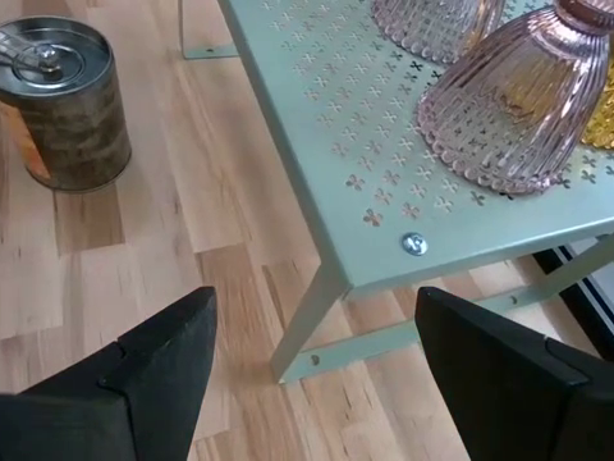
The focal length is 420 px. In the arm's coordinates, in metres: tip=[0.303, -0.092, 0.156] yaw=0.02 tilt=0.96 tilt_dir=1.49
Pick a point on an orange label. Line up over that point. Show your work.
Orange label: at (12, 115)
Where the gripper would land: (261, 418)
Error right in the picture ≈ -0.161 m
Error up in the picture ≈ 0.145 m
Picture right, in the arm's axes = (cos(yaw), sin(yaw)) = (cos(0.02), sin(0.02)) = (1.000, 0.020)
Picture up, in the arm's axes = (-sin(yaw), cos(yaw)) = (-0.020, 1.000)
Move = error right × picture right + error up × picture up = -0.161 × (1.000, 0.020) + 0.145 × (-0.020, 1.000) = (-0.164, 0.142) m
Target = tip + move = (0.303, -0.092) + (-0.164, 0.142) = (0.139, 0.050) m
Length of the move = √((-0.164)² + 0.142²) = 0.217 m
Lined up already (within 0.02 m)? 0.217 ≥ 0.02, so no
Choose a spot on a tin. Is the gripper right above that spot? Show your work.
Tin: at (42, 59)
Where the gripper would land: (261, 418)
Error right in the picture ≈ -0.148 m
Error up in the picture ≈ 0.175 m
Picture right, in the arm's axes = (cos(yaw), sin(yaw)) = (cos(0.02), sin(0.02)) = (1.000, 0.020)
Picture up, in the arm's axes = (-sin(yaw), cos(yaw)) = (-0.020, 1.000)
Move = error right × picture right + error up × picture up = -0.148 × (1.000, 0.020) + 0.175 × (-0.020, 1.000) = (-0.151, 0.172) m
Target = tip + move = (0.303, -0.092) + (-0.151, 0.172) = (0.152, 0.080) m
Length of the move = √((-0.151)² + 0.172²) = 0.229 m
Lined up (within 0.02 m)? 0.229 ≥ 0.02, so no
